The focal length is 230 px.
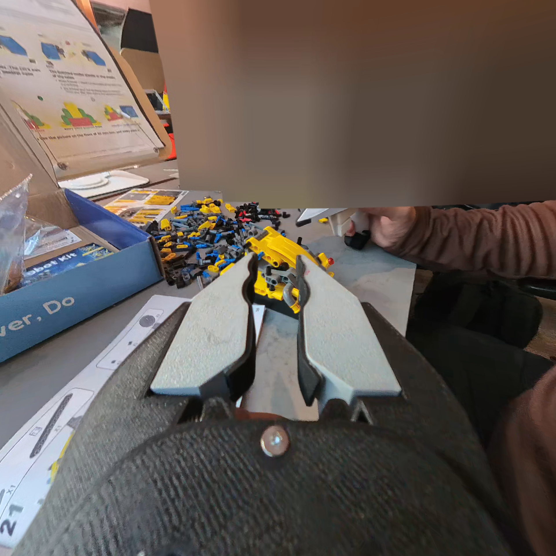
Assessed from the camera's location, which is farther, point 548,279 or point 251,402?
point 548,279

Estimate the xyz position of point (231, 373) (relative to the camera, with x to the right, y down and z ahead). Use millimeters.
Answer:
(-13, 28, 68)

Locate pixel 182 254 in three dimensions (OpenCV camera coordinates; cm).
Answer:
(-13.0, -3.2, 31.9)

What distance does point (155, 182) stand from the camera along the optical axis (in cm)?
58.1

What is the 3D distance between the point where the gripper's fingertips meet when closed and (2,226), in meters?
0.210

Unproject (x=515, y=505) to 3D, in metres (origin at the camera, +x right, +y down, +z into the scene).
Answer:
(0.195, 0.187, 0.192)

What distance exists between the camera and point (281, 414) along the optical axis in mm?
168

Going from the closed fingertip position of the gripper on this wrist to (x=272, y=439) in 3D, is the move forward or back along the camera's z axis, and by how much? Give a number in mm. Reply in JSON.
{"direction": "back", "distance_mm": 100}

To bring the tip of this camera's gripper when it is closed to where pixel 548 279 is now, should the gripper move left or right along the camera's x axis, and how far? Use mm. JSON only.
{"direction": "right", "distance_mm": 375}

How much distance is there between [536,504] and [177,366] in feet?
0.939

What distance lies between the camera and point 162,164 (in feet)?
2.354

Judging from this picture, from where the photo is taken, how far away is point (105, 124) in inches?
18.09

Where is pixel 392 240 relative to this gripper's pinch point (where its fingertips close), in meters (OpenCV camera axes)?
(0.152, -0.034, 0.156)

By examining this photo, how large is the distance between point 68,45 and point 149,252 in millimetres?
506

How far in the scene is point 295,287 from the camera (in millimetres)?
218

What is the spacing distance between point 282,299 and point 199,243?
0.591 ft

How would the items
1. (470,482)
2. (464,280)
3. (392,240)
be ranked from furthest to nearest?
(464,280) → (392,240) → (470,482)

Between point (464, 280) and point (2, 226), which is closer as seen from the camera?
point (2, 226)

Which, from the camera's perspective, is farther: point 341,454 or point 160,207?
point 160,207

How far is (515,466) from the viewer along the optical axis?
0.207m

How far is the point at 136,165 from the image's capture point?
49.5cm

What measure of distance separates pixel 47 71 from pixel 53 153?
0.492 feet

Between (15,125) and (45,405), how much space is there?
38.6 centimetres

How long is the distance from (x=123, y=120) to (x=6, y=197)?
0.429 metres

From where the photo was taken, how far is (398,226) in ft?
0.960

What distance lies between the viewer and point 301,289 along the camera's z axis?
10.8 centimetres

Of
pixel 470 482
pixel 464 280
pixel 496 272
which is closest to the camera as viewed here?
pixel 470 482
